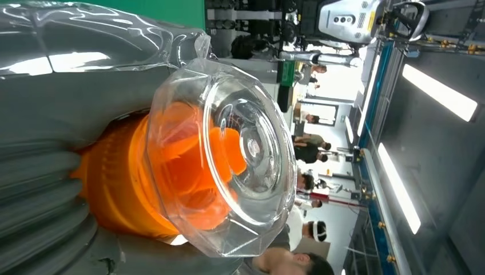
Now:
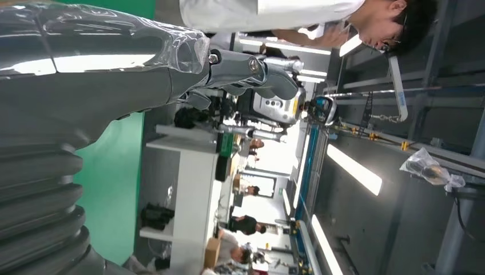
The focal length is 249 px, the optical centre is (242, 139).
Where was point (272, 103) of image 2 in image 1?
[342, 20]
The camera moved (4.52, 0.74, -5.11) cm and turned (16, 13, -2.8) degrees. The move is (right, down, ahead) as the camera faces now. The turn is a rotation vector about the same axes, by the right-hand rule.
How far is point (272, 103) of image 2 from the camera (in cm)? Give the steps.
Same point in image 1: (342, 20)
Lens distortion: small
Without the rotation = (342, 20) rotated by (-16, -13, 2.8) degrees = (279, 105)
Parallax in x = 279 − 272 = 7 px, too small to triangulate
Depth by eye ≈ 174.1 cm
